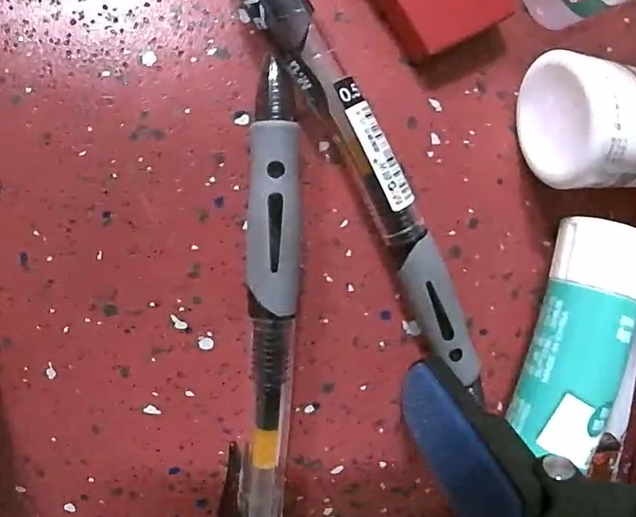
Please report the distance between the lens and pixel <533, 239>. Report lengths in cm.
Approximately 16.1 centimetres.
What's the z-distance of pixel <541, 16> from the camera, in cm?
Approximately 15.0 centimetres.
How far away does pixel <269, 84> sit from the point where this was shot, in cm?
Approximately 12.5 centimetres.
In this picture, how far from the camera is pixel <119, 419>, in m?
Approximately 0.134 metres.
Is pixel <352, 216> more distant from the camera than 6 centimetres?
Yep.
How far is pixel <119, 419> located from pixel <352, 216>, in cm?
Approximately 9.1 centimetres.
